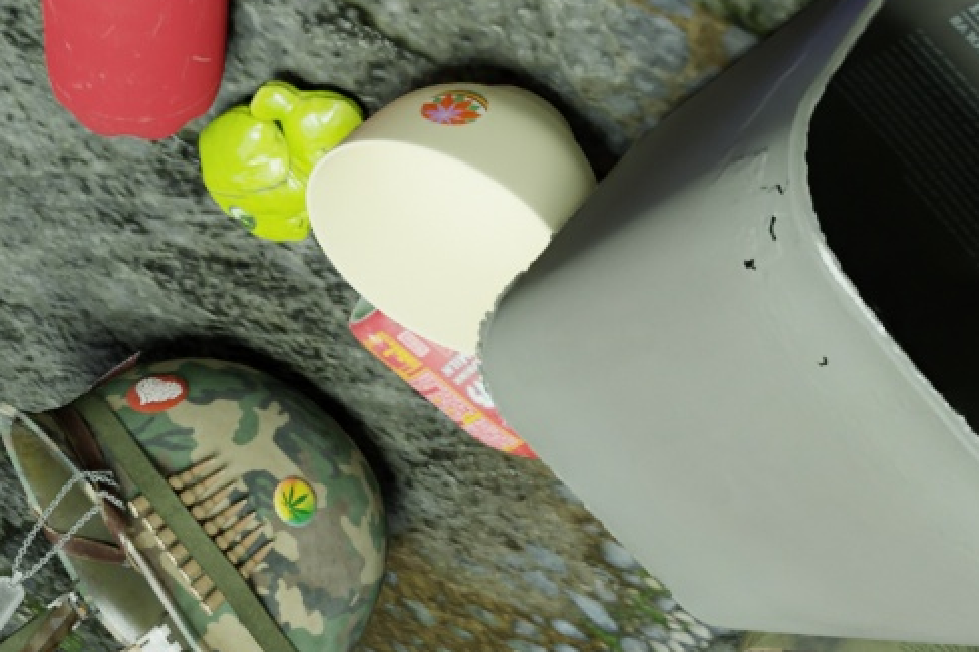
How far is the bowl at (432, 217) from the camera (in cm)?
72.1
